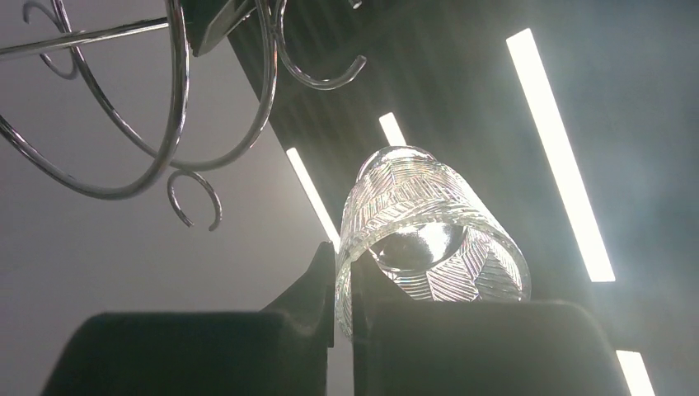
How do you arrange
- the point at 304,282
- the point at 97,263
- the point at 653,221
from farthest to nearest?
the point at 653,221, the point at 97,263, the point at 304,282

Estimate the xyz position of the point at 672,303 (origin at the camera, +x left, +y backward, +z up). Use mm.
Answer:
(-1435, -1576, -452)

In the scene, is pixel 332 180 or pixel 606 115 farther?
pixel 332 180

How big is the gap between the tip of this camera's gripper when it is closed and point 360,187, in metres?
0.027

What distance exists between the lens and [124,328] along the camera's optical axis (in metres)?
0.033

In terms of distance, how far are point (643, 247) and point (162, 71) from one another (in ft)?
6.278

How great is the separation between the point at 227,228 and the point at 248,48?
1.941m

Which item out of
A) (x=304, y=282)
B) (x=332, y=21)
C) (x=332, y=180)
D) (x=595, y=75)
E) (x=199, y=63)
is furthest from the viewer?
(x=332, y=180)

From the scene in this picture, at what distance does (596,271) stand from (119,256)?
6.060ft

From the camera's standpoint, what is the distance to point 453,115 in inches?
72.98

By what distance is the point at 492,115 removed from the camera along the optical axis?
1724 mm

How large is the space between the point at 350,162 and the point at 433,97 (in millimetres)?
841

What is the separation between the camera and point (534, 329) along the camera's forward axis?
0.108 feet

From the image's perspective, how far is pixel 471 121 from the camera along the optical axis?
1809 millimetres

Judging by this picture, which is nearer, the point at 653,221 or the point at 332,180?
the point at 653,221

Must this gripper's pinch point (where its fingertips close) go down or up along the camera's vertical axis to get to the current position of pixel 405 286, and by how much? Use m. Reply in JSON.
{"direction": "down", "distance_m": 0.018}

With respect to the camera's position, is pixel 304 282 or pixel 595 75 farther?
pixel 595 75

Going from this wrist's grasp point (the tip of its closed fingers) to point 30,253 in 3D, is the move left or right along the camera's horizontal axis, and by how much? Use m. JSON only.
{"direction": "left", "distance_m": 0.452}

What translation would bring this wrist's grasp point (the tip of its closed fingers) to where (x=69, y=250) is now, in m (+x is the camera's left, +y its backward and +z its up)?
(0.421, -0.391, -0.057)

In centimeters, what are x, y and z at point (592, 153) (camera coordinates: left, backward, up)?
(-103.7, -151.6, 20.5)

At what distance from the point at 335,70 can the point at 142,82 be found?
65.87 inches

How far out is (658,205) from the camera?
1442 millimetres

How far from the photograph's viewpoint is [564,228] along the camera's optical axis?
177.2 cm

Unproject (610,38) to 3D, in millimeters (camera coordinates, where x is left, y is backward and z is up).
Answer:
(-957, -1300, 601)

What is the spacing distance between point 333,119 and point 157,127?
1.827m

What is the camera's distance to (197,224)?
2.244 feet

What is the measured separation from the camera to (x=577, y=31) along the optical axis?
1.350 meters
